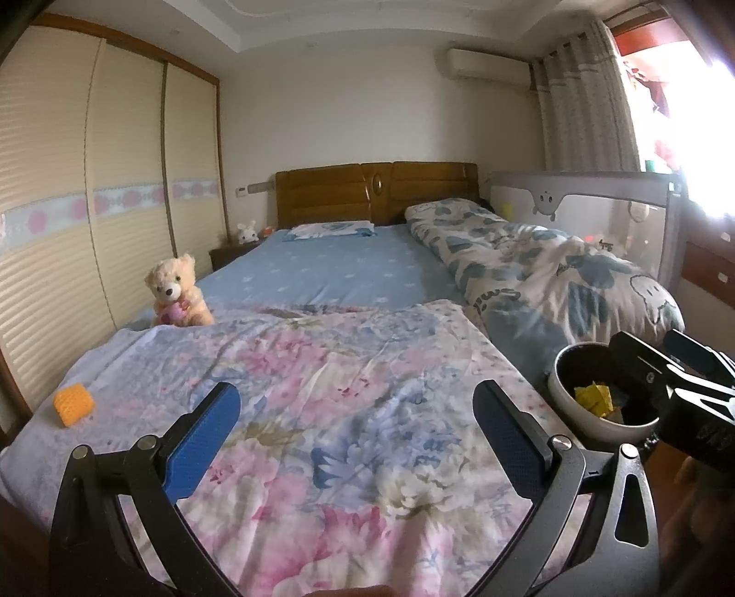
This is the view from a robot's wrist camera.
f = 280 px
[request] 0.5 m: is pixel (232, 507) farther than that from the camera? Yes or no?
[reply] No
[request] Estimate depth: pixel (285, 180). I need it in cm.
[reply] The depth is 232.6 cm.
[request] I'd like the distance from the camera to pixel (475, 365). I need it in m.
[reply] Roughly 0.370 m.
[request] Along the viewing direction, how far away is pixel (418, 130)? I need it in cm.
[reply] The camera is 212.1 cm from pixel (418, 130).
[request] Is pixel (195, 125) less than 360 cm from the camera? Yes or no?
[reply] Yes
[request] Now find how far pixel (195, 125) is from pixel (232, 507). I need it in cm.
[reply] Roughly 272.7 cm.
